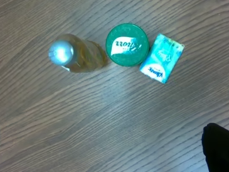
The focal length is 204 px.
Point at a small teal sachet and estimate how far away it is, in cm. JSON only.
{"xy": [162, 58], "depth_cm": 34.6}
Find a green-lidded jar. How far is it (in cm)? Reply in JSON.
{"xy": [127, 45], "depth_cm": 29.7}
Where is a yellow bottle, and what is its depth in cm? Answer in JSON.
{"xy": [73, 56], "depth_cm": 23.8}
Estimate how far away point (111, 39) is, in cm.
30.4
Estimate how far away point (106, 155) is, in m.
0.39
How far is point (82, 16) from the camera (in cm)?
40.3
